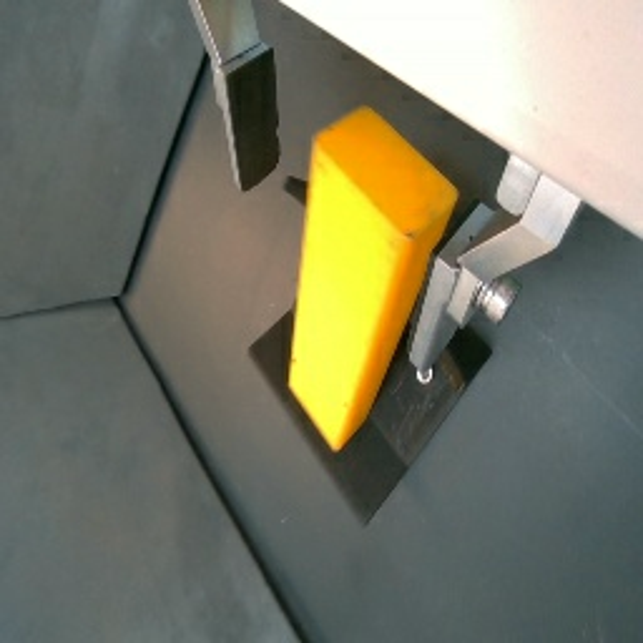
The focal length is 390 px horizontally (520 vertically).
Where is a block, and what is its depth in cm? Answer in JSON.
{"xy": [365, 264], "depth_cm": 15.2}
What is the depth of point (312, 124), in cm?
28.4
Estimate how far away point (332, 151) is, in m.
0.145
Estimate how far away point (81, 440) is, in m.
0.367
